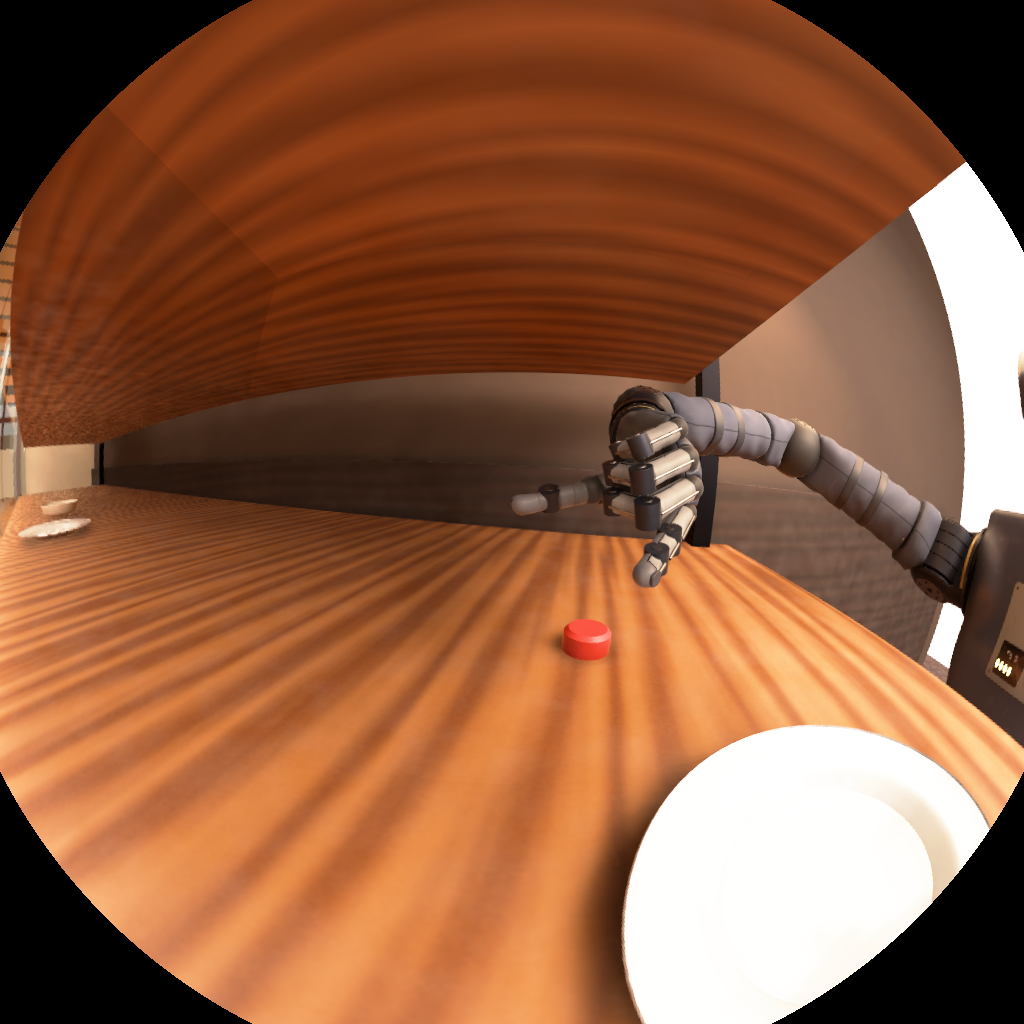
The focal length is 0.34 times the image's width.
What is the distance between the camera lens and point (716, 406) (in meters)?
0.355

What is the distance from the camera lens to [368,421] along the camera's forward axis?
98.2cm

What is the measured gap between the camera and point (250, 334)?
415 mm

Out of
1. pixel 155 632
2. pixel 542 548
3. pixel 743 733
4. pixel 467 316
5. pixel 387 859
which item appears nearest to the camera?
pixel 387 859

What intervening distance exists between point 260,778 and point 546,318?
22.41 inches

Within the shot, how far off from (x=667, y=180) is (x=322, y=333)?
54.6 centimetres

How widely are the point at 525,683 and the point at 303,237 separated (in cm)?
44.4

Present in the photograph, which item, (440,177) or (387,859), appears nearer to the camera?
(387,859)

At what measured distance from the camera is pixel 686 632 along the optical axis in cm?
32.2

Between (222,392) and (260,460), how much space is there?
31.1 centimetres

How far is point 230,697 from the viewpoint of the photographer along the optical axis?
0.161 meters

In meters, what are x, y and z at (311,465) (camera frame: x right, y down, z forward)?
(-0.642, -0.149, 0.974)

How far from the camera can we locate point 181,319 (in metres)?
0.286

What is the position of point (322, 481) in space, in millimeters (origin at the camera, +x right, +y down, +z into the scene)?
(-594, -96, 972)

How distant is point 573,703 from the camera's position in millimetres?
217

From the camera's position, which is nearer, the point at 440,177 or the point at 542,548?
the point at 440,177

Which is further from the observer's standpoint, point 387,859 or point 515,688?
point 515,688

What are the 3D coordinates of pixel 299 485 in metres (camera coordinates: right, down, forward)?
(-0.702, -0.088, 0.993)

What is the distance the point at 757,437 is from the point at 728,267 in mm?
230

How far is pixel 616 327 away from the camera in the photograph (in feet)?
1.475

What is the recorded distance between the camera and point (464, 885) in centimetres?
8.0

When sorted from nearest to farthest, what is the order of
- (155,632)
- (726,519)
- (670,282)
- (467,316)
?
1. (155,632)
2. (670,282)
3. (467,316)
4. (726,519)

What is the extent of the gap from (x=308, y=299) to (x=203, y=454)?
1467mm
